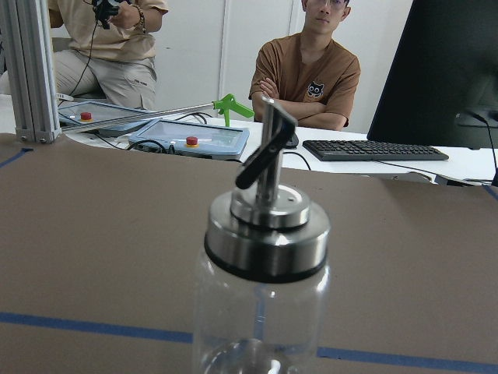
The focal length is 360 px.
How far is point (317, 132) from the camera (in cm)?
127.9
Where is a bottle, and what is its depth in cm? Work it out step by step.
Location: (261, 269)
Opposite edges: (206, 235), (327, 239)
Size in the image = √((327 − 206)² + (239 − 235)²) = 121 px
True size ≈ 5.0 cm
Distance = focal length × true size / size in the image = 360 × 5.0 / 121 = 14.9 cm
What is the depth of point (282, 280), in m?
0.139
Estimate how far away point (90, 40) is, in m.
1.550
